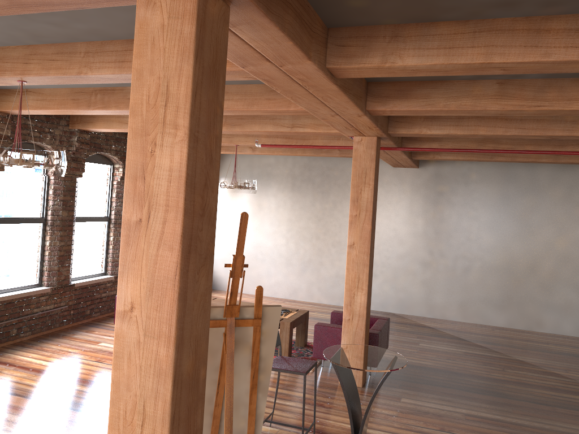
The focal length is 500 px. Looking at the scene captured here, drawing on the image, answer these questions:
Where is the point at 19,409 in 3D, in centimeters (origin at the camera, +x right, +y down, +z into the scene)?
(-266, 213, 493)

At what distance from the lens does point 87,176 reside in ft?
27.9

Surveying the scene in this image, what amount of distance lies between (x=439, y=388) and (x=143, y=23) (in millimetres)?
5789

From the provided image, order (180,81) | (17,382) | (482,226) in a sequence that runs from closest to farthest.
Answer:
(180,81), (17,382), (482,226)

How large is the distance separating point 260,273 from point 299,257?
103 cm

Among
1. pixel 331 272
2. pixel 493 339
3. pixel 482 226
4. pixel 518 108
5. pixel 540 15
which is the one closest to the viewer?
pixel 540 15

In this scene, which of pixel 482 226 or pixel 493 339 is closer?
pixel 493 339

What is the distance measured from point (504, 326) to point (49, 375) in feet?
26.7

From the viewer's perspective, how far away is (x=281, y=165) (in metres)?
11.5

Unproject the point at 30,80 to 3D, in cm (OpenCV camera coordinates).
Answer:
(-225, -98, 434)

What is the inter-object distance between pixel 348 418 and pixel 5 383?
3787 millimetres

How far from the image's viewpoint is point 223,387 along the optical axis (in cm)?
312

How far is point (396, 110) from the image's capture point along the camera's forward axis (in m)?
4.66

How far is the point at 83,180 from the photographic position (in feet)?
27.5

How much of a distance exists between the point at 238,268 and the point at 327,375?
4099mm

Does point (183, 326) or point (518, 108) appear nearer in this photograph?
point (183, 326)

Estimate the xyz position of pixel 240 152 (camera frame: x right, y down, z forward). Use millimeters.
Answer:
(-986, -829, 9979)

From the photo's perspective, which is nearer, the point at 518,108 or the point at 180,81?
the point at 180,81

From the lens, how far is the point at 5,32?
12.8 feet

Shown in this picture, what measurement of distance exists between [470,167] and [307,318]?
488 cm

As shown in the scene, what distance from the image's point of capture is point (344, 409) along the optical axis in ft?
17.8

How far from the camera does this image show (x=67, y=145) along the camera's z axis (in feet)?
25.3

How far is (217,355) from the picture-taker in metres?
3.06
